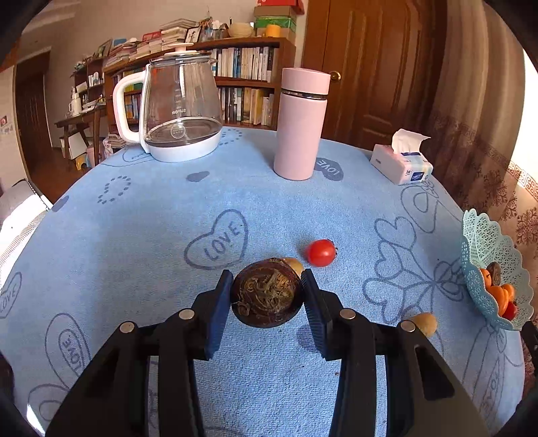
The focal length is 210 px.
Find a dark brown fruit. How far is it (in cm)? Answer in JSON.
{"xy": [266, 298], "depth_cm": 10.0}
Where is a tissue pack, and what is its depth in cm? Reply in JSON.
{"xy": [400, 161], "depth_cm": 31.2}
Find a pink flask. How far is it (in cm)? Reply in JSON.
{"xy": [305, 88], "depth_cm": 21.1}
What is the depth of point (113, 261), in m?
0.161
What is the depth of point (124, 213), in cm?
20.7
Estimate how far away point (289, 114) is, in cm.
24.1
